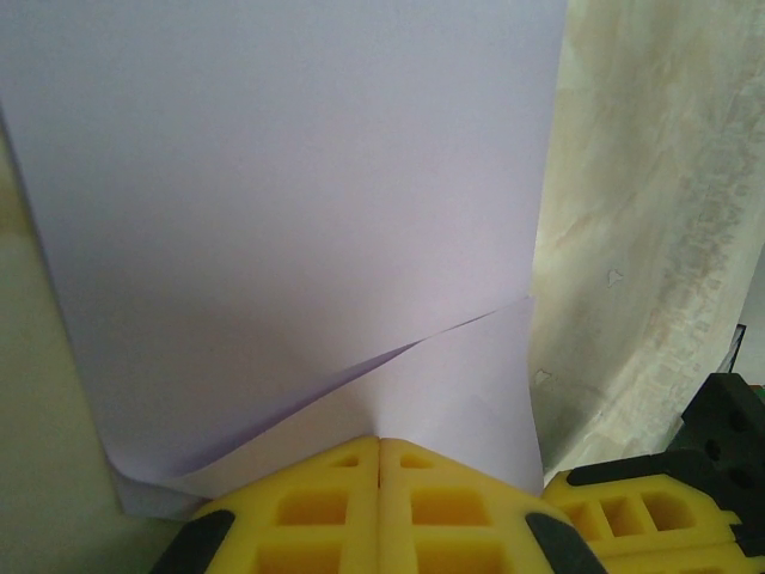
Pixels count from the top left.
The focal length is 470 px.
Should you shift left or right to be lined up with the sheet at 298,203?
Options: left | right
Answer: left
